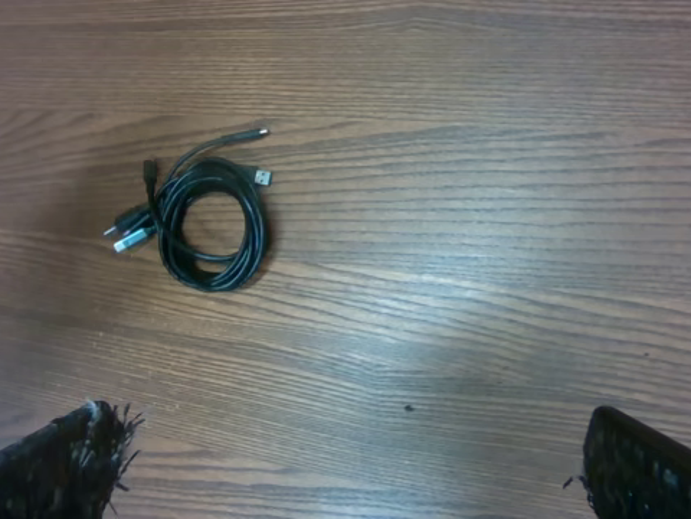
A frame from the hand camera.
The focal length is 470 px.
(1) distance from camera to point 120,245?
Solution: about 41.0 cm
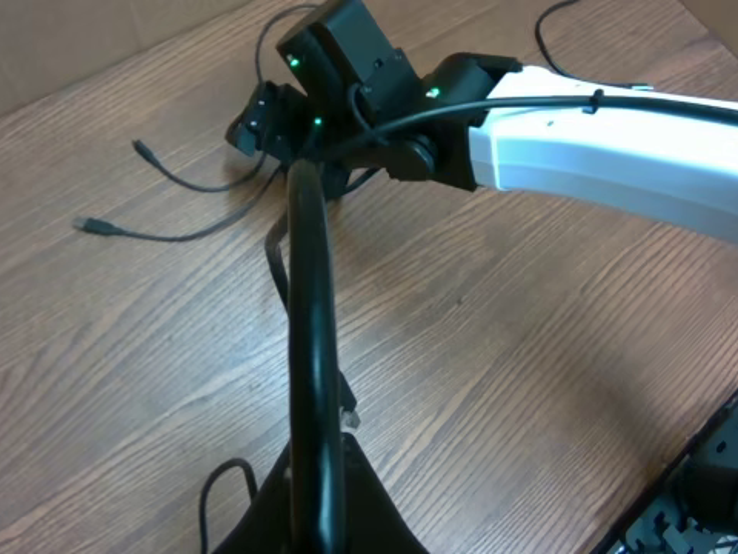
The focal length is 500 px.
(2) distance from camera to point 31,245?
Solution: about 48.8 cm
